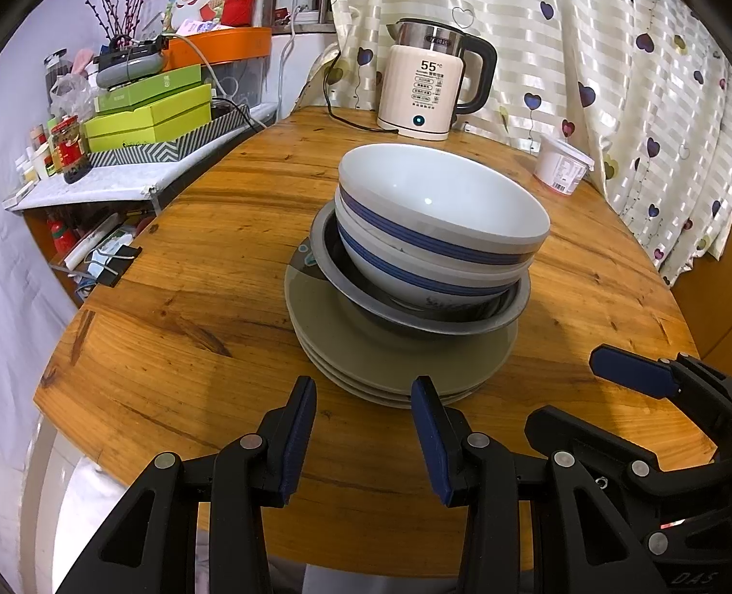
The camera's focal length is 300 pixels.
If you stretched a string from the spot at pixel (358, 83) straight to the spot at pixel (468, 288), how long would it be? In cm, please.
67.2cm
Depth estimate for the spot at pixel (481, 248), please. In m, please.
The spot at pixel (481, 248) sits about 0.104m away.
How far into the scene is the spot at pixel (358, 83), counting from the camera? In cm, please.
56.5cm, roughly.
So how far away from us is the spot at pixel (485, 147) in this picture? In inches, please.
The camera is 21.5in from the spot at pixel (485, 147).
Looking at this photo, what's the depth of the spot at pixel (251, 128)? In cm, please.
52.0cm, roughly.
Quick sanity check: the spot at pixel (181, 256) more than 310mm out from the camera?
no
